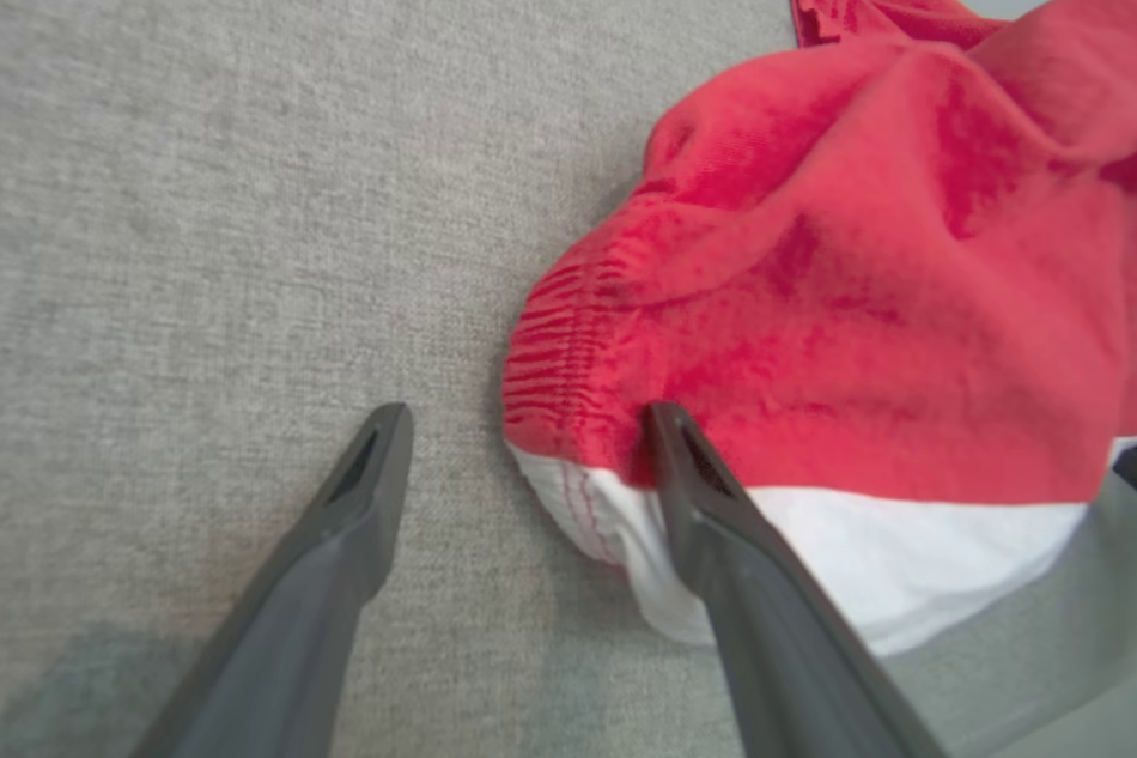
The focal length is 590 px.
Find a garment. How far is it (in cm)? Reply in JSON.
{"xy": [914, 280], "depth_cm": 10.1}
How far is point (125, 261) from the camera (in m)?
0.086
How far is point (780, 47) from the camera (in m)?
0.204
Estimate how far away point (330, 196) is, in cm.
10.4
